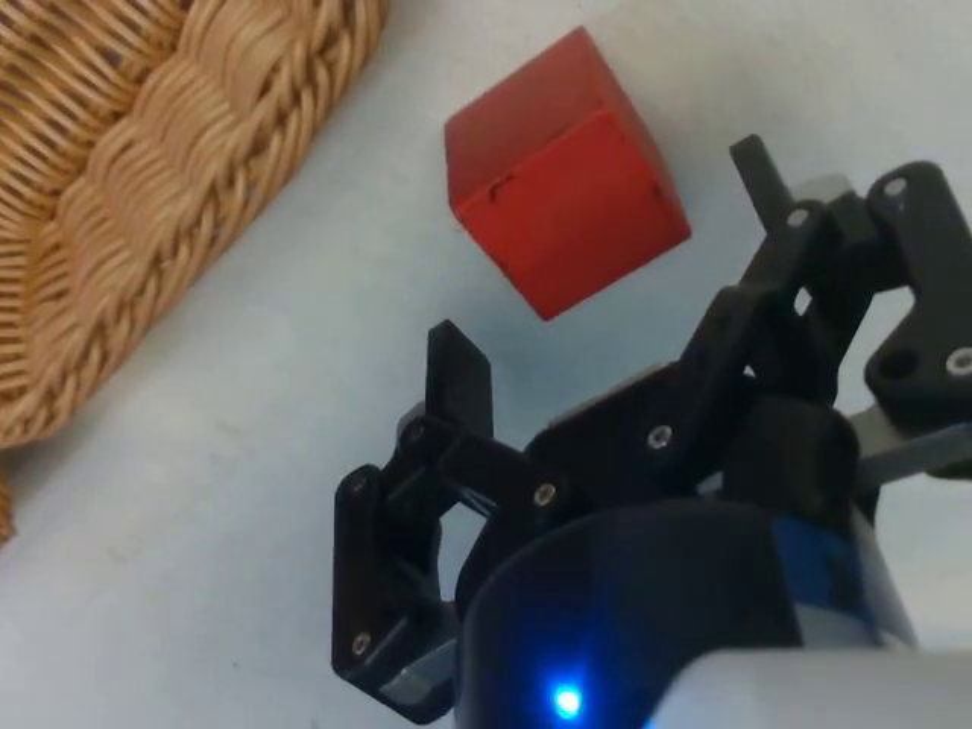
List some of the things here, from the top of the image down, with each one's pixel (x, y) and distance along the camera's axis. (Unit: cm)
1. brown wicker basket: [138, 138]; 24.7 cm
2. red cube: [553, 170]; 23.6 cm

